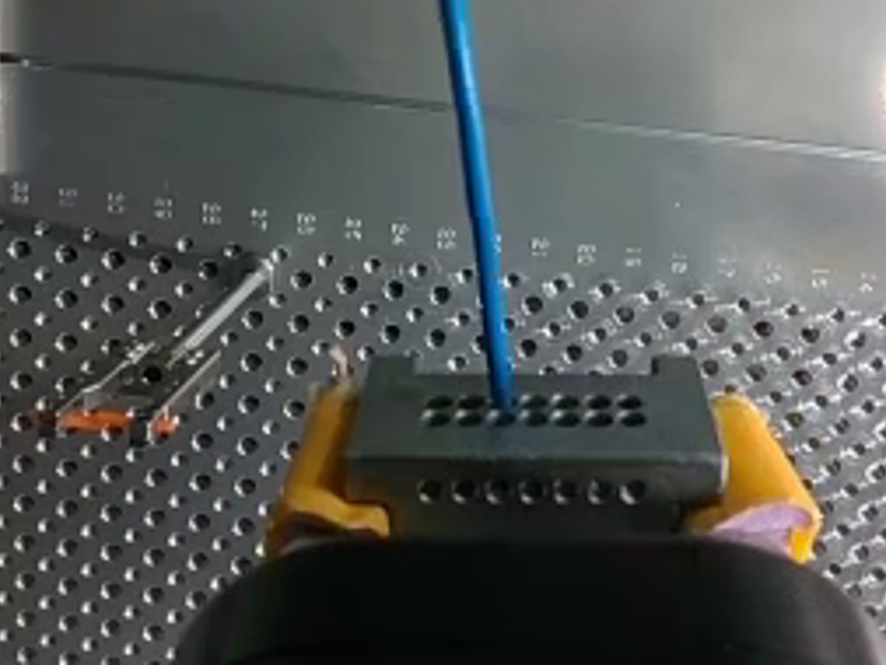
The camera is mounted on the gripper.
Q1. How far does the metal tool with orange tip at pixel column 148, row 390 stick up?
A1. 0.162 m.

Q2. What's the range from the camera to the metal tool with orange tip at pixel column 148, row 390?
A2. 0.323 m.

